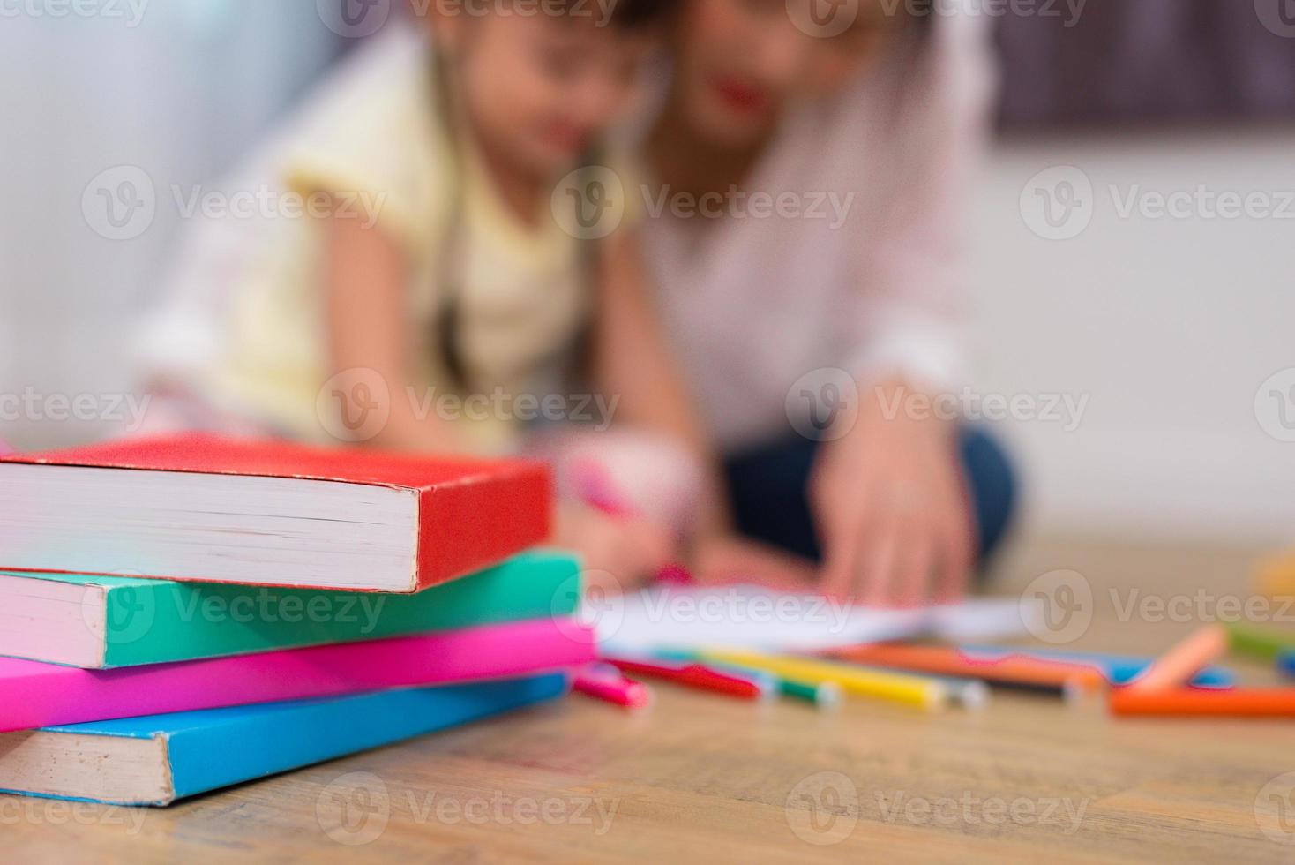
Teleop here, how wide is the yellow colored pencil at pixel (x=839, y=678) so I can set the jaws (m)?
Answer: 0.009 m
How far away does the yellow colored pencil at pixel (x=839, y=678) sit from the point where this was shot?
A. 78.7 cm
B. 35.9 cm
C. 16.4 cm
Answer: A
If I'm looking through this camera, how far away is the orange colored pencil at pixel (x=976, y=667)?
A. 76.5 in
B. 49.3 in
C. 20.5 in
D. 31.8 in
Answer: D
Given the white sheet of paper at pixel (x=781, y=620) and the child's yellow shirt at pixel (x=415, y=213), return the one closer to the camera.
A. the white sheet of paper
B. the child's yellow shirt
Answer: A
